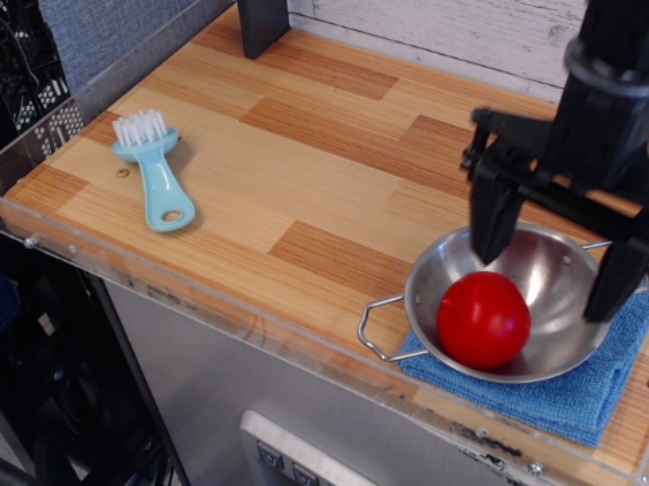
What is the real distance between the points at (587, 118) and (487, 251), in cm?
8.6
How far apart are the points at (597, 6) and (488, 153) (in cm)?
8.3
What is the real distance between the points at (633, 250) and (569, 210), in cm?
3.3
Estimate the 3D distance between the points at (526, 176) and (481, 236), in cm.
3.5
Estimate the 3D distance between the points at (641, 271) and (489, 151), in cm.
7.9
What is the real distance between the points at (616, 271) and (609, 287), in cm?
0.9
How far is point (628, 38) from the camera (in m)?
0.28
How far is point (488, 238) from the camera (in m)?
0.36
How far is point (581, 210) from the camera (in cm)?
33.0
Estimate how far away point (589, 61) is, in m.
0.29
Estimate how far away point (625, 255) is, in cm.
31.6
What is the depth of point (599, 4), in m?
0.28
